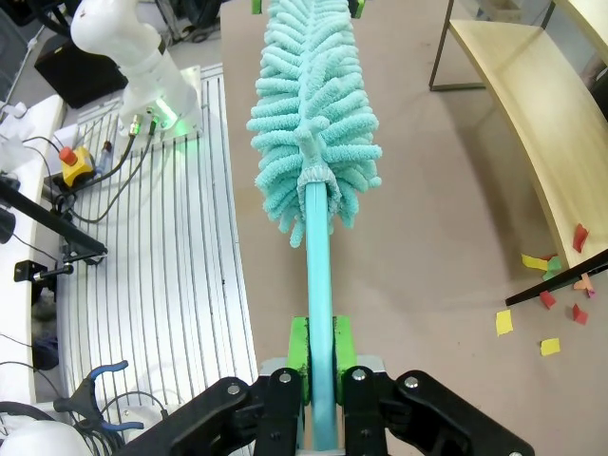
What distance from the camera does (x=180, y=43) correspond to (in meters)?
1.934

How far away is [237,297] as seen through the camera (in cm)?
61.2

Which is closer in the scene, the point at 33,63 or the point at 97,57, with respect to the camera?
the point at 97,57

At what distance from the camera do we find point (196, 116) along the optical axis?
2.491 feet

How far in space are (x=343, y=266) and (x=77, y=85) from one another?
220.6cm

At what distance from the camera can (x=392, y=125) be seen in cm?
54.4

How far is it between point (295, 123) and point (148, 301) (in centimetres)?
59.8

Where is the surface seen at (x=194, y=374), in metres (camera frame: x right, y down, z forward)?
(-0.198, 0.255, 0.573)

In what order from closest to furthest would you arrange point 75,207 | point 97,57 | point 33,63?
point 75,207 < point 97,57 < point 33,63

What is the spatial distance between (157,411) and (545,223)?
2.494 feet

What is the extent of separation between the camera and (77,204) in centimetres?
73.4

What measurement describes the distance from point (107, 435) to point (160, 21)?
226.5cm

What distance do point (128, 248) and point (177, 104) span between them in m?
0.347

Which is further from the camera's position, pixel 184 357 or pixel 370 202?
pixel 184 357

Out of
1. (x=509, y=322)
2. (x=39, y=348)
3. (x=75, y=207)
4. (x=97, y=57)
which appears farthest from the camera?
(x=97, y=57)

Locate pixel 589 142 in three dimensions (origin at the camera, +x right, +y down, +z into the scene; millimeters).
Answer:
(384, -125, 329)

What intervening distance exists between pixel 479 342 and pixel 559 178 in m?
0.244

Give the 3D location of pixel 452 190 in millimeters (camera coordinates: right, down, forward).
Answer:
(234, -71, 496)

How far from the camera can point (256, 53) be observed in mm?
636

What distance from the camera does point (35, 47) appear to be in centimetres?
239.2

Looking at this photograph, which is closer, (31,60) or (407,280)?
(407,280)

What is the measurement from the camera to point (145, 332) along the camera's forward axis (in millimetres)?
610

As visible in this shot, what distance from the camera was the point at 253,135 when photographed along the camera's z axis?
1.860ft
